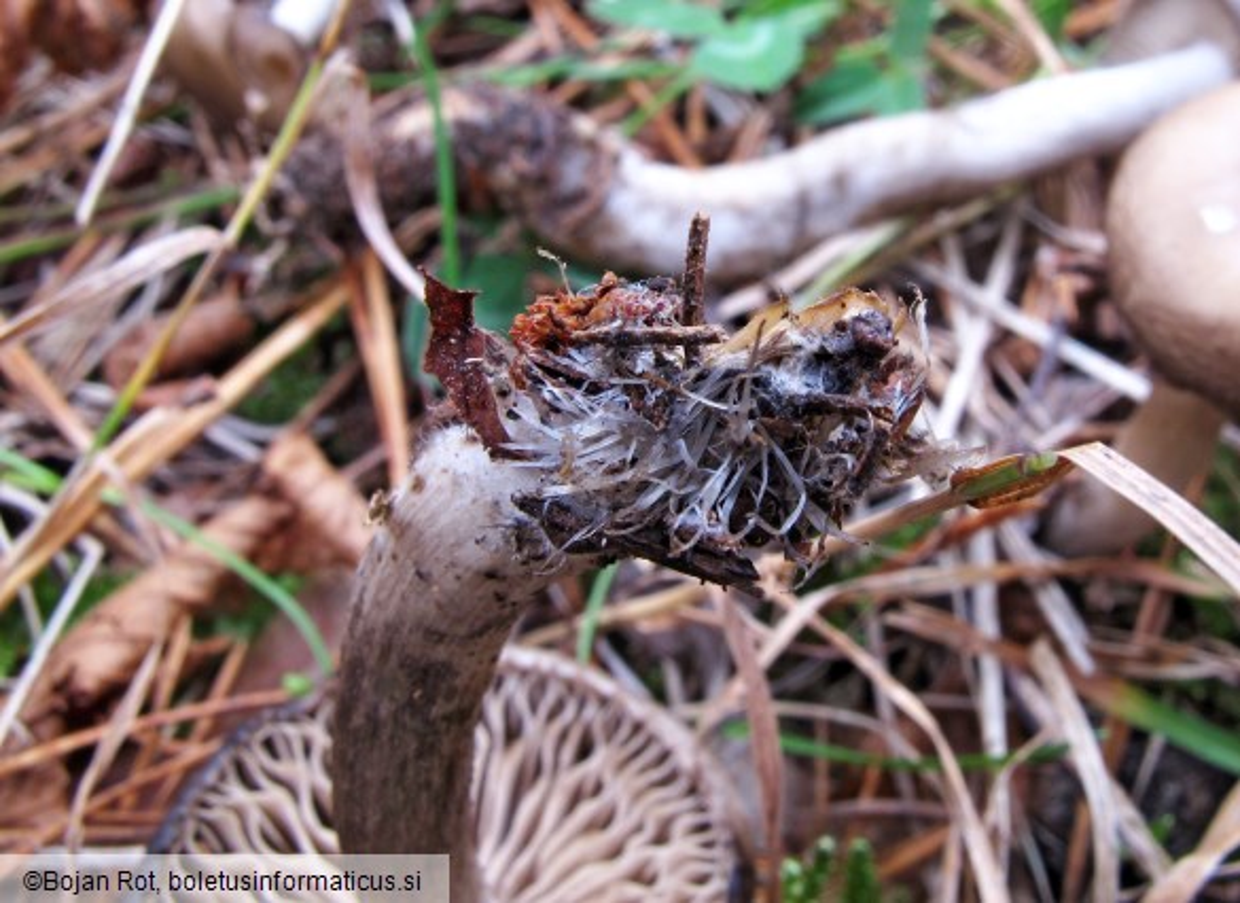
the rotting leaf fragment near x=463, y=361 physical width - 0.6 cm
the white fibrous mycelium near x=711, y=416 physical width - 1.8 cm
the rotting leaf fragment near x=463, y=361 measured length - 1.4 cm
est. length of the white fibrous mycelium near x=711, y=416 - 2.8 cm
